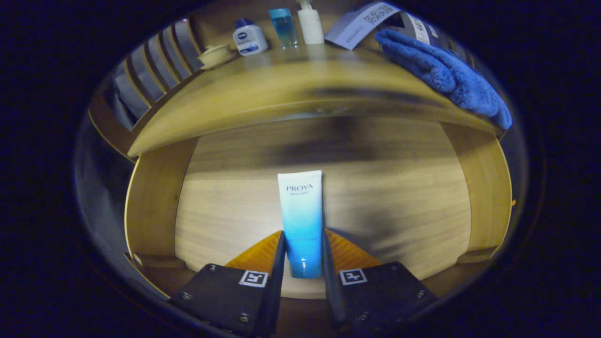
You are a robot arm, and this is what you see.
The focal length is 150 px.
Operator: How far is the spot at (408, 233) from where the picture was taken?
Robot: 5.3 inches
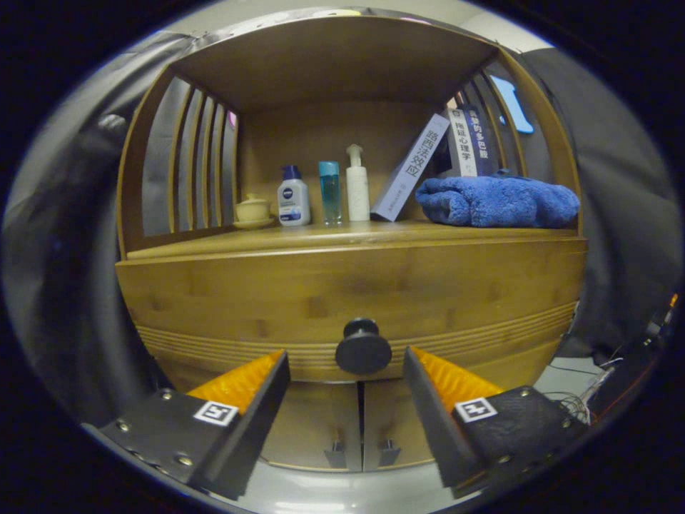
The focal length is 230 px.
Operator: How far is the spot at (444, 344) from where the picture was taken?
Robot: 7.4 inches
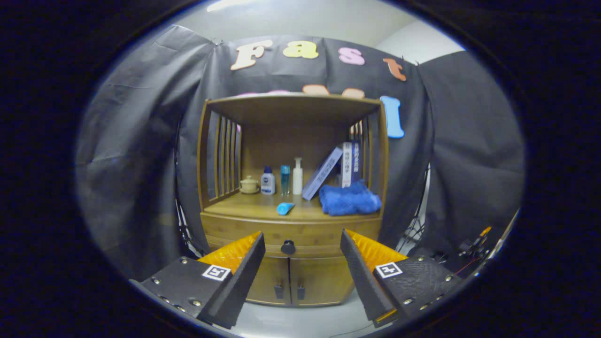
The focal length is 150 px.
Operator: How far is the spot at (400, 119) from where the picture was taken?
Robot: 33.8 inches
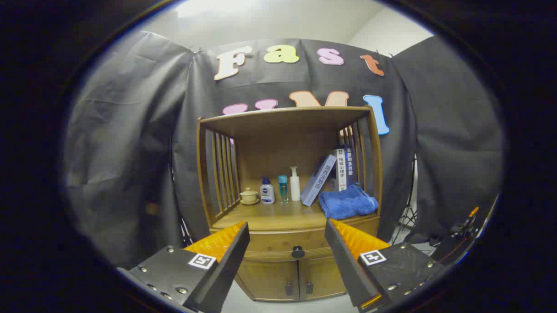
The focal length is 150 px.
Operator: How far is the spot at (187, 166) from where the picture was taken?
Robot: 28.2 inches
